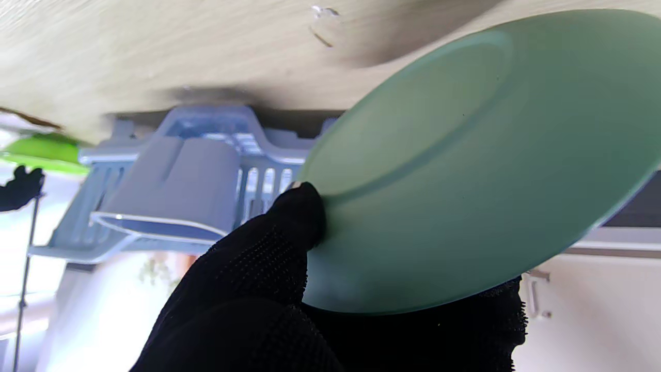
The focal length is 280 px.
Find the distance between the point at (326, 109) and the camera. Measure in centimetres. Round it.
33cm

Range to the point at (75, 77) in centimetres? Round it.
30cm

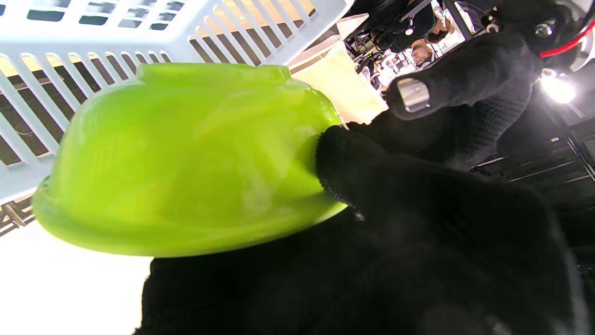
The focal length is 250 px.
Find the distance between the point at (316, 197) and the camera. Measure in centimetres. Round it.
10cm

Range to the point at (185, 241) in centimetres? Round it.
9cm

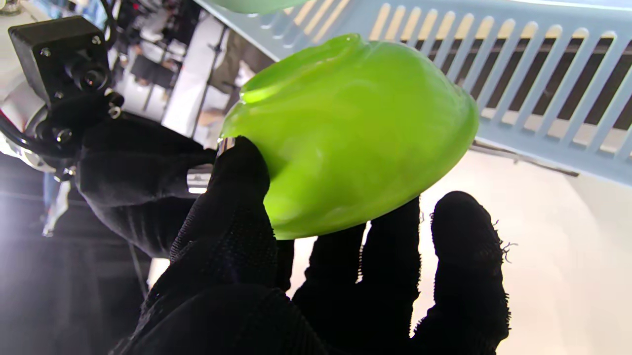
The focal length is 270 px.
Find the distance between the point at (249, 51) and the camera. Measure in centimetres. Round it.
113cm

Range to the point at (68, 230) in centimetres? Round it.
294cm

